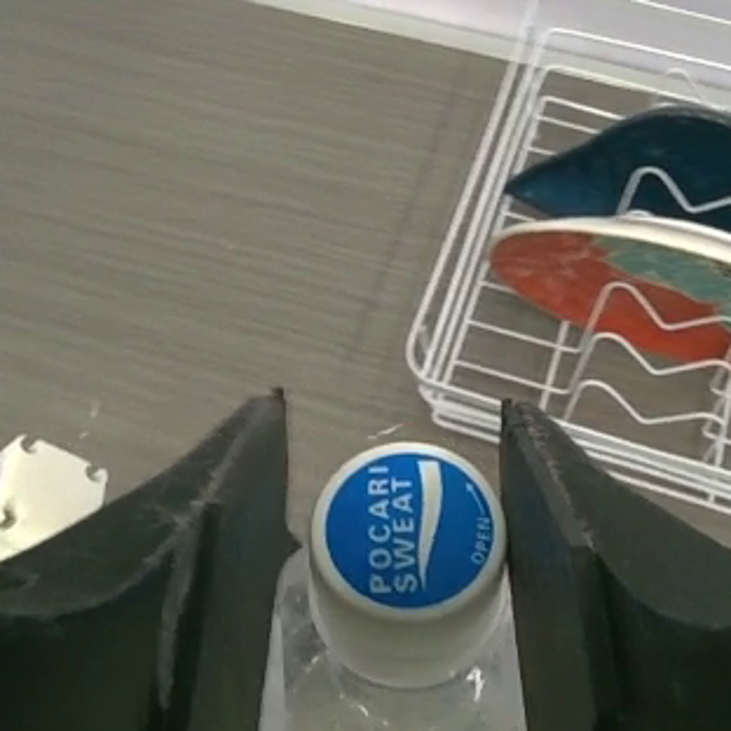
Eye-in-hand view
The estimated width of the white bottle cap near (408, 523) is 2.7 cm.
The white bottle cap near (408, 523) appears at a camera distance of 12.9 cm.
